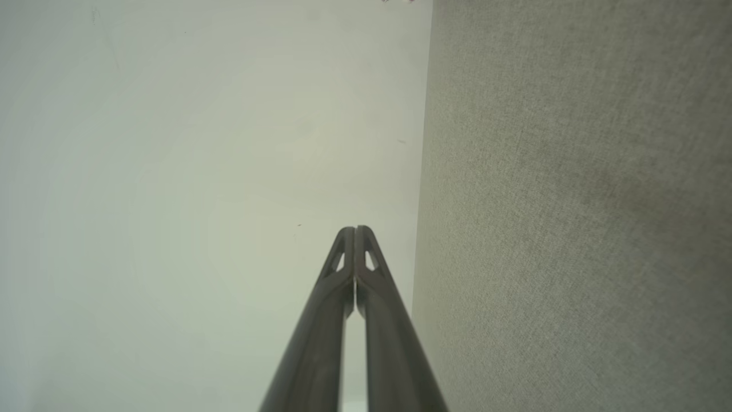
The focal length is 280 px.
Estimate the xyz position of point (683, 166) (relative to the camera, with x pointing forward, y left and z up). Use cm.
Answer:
(9.9, -11.7, 2.3)

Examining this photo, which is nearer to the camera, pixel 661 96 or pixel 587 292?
pixel 661 96

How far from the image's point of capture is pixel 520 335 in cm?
20.0

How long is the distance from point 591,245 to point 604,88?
7.5 centimetres

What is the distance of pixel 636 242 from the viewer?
0.118m

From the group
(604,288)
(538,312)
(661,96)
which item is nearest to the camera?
(661,96)

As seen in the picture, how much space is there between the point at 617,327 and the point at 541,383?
0.252 ft

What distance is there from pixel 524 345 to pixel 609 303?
8.0 centimetres

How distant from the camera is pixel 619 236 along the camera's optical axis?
0.412 ft

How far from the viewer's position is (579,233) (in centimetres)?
14.7

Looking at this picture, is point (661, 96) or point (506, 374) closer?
point (661, 96)

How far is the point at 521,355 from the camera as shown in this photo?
0.661 ft

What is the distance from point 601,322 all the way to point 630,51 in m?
0.124

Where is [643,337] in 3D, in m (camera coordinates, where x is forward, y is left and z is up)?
(0.117, -0.120, -0.048)

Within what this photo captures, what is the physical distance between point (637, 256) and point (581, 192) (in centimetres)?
4.1

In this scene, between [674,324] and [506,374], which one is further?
[506,374]

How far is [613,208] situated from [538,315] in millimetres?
85

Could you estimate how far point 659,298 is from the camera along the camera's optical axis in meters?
0.110

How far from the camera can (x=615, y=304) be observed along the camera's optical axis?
0.129m

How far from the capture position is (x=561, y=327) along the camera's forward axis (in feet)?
0.534

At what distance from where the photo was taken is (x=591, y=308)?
0.468 ft

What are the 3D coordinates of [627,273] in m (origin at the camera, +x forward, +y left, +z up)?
(0.123, -0.117, -0.020)

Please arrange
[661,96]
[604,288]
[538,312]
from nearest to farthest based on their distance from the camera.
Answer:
[661,96], [604,288], [538,312]
